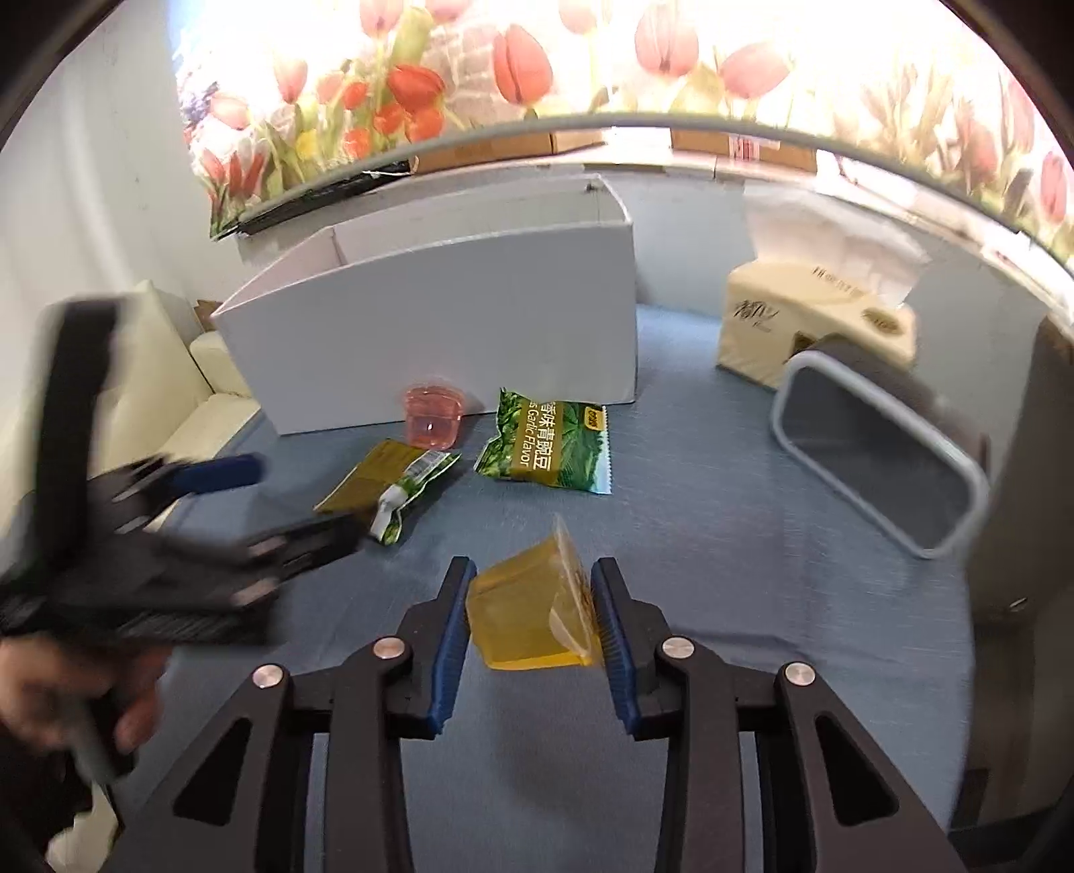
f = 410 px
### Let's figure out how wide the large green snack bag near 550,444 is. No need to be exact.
7 cm

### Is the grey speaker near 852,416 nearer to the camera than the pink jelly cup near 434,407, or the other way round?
The grey speaker

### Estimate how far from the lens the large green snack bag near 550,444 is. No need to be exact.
23 cm

